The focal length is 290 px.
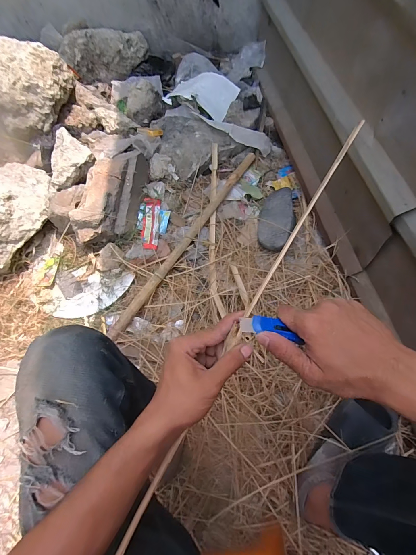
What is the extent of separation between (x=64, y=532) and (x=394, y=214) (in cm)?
70.6

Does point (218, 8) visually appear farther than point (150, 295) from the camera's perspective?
Yes

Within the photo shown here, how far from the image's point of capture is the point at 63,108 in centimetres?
109.4

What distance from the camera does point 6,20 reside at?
1.098 m

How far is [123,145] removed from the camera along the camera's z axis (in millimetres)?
1053

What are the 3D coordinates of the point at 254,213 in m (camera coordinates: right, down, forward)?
(0.164, -0.224, 1.006)

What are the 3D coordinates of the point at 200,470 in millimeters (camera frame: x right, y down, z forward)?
(-17, 460, 683)

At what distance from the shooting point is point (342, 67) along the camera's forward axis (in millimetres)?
725

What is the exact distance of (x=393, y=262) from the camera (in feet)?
2.169

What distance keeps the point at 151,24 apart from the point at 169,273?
109.2 cm

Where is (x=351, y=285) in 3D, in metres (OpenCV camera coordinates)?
(0.402, 0.023, 0.799)

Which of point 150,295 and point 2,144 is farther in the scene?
point 2,144

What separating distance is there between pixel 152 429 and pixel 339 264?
2.321ft

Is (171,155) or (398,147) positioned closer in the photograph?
(398,147)

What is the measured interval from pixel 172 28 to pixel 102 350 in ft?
4.684

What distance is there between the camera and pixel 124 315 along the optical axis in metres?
0.840

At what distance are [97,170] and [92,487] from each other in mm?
877

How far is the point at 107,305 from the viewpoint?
0.891 m

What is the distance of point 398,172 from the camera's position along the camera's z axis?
1.956ft

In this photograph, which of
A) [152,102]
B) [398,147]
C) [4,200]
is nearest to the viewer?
[398,147]

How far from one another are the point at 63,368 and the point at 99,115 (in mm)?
1105

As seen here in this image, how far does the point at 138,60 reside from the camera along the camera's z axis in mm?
1242

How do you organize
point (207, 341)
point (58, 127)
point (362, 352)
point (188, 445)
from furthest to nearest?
point (58, 127) > point (188, 445) > point (207, 341) > point (362, 352)
